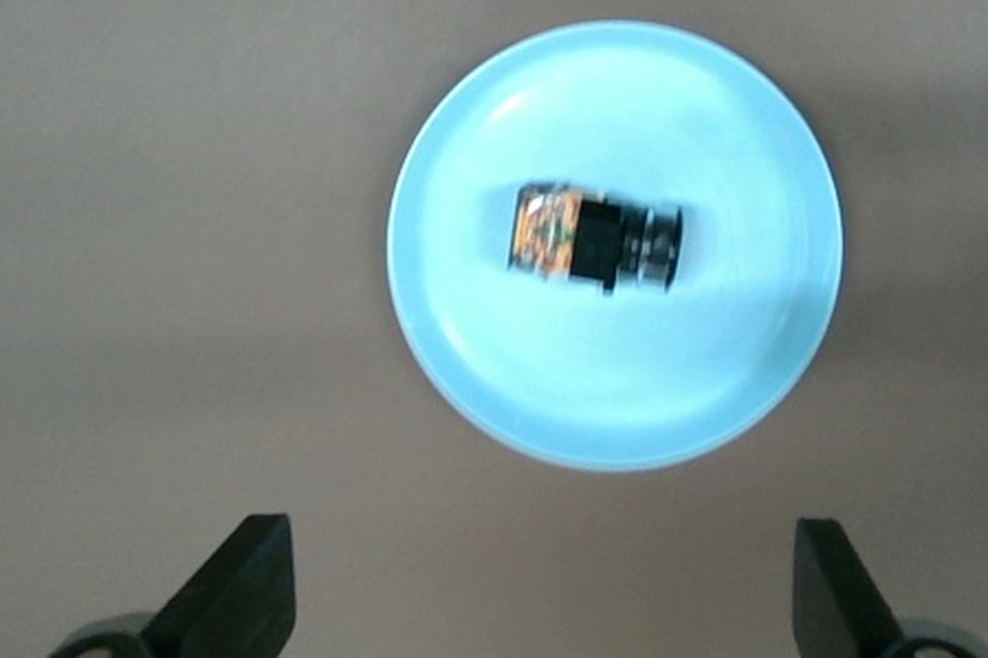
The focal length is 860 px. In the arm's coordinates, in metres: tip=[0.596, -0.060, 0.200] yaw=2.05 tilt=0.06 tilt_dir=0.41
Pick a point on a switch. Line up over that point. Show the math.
Switch: at (595, 240)
Spot straight below the gripper: (575, 318)
Gap right in the picture ≈ 0.010 m
Gap up in the picture ≈ 0.038 m
Picture right, in the arm's axes = (cos(yaw), sin(yaw)) = (cos(2.05), sin(2.05)) = (-0.461, 0.887)
Picture up, in the arm's axes = (-sin(yaw), cos(yaw)) = (-0.887, -0.461)
Move = gap right * picture right + gap up * picture up = 0.010 * (-0.461, 0.887) + 0.038 * (-0.887, -0.461) = (-0.038, -0.009) m
Goal = tip + move = (0.596, -0.060) + (-0.038, -0.009) = (0.558, -0.069) m
Length of the move = sqrt((-0.038)^2 + (-0.009)^2) = 0.039 m
Already lined up (within 0.02 m)? 0.039 >= 0.02, so no
